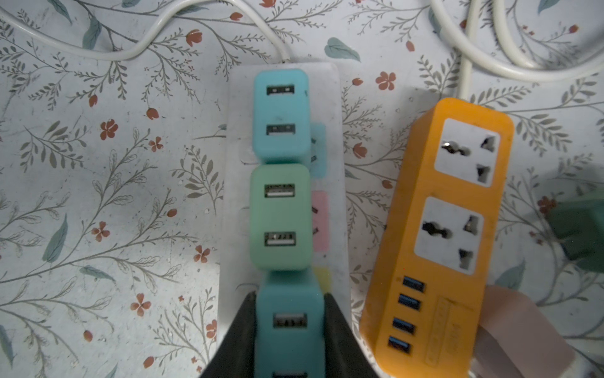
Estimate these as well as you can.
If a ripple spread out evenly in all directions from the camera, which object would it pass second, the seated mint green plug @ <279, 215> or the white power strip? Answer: The white power strip
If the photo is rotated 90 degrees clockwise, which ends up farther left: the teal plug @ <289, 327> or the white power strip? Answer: The teal plug
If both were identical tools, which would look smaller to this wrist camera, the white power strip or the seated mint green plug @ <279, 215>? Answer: The white power strip
